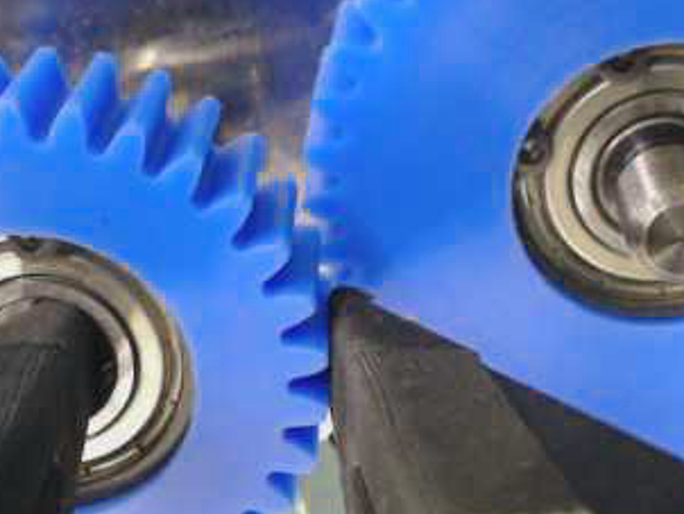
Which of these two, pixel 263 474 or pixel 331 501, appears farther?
pixel 331 501

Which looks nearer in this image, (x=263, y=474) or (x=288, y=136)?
(x=263, y=474)

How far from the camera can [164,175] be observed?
0.16m

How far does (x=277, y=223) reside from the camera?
0.17m

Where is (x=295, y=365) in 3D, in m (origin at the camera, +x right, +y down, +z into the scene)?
(-0.005, 0.013, 0.169)

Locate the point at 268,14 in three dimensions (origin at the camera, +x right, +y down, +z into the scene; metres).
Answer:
(-0.011, -0.035, 0.212)

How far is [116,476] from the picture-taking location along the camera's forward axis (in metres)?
0.17

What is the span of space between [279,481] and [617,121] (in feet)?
0.19

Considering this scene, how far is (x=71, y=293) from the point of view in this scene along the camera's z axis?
170 millimetres

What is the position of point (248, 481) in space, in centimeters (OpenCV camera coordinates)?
(-1.1, 2.7, 17.4)

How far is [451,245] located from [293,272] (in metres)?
0.02

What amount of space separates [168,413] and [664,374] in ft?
0.20

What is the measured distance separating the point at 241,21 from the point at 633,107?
0.220ft

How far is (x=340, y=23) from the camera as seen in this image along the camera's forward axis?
6.66 inches

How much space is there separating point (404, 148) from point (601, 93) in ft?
0.07

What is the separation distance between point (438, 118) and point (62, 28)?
0.07 m

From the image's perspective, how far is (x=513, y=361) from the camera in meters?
0.18

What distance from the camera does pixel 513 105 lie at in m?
0.17

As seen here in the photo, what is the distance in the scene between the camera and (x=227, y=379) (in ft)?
0.56

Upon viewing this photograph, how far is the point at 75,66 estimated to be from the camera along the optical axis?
0.711 feet
